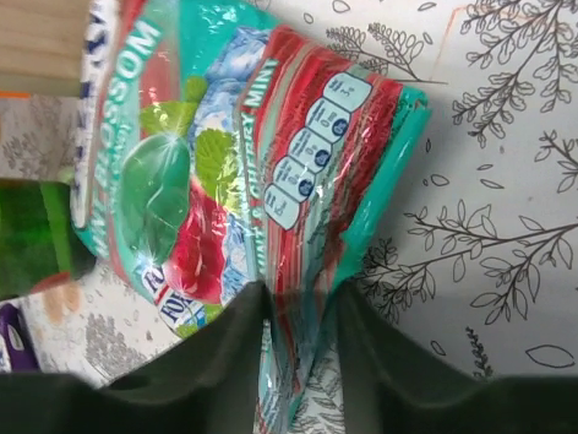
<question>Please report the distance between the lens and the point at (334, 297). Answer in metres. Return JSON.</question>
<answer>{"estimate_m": 0.135}</answer>
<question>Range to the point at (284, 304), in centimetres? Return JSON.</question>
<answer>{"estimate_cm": 13.1}</answer>
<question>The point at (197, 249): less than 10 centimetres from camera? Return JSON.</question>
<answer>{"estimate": false}</answer>
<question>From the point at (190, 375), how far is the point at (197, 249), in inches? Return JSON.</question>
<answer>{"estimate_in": 2.9}</answer>
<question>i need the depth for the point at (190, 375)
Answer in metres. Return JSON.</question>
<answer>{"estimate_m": 0.077}</answer>
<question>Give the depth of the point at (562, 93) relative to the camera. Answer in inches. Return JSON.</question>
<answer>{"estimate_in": 4.1}</answer>
